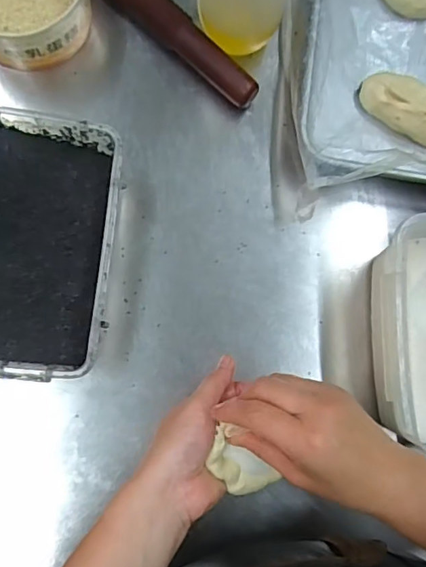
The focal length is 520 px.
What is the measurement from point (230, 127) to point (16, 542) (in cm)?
43.2

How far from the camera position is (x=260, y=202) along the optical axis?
515mm

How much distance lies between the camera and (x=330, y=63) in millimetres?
513

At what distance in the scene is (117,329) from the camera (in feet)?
1.618

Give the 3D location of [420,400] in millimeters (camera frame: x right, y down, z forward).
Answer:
(182, 102, 442)

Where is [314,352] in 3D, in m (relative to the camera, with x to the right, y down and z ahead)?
(0.097, 0.066, 0.492)

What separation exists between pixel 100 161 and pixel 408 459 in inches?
13.82

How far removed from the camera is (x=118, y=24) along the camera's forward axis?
540mm

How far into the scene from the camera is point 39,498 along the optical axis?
0.464 m

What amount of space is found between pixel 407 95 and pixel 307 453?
37.6 cm

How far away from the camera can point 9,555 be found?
1.486 ft

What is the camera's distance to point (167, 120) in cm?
52.4

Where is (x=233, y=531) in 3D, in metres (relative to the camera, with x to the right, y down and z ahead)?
(0.019, 0.231, 0.472)

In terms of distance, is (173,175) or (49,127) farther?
(173,175)

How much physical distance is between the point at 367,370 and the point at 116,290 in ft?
0.837

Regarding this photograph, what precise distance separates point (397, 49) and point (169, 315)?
36.6cm

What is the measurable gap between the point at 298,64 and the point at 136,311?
11.05 inches

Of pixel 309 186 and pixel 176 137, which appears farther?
pixel 176 137

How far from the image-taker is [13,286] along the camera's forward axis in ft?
1.478

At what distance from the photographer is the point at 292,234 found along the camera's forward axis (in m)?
0.515
